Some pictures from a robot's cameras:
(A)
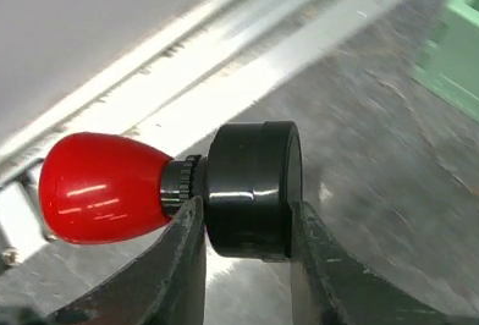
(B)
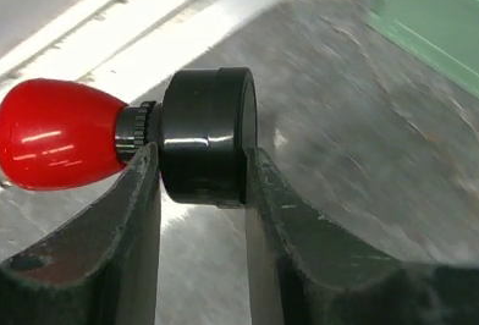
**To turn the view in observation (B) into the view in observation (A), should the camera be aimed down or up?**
up

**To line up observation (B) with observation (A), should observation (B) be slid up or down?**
down

